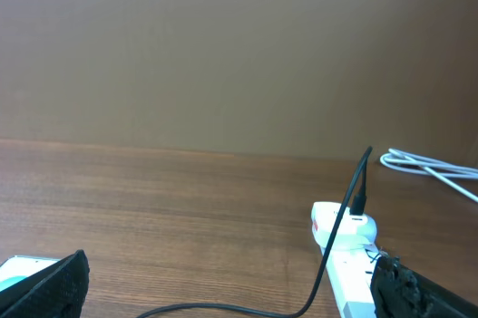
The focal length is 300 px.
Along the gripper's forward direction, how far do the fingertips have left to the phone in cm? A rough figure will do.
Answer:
Roughly 17cm.
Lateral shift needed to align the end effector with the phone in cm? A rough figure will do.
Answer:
23cm to the left.
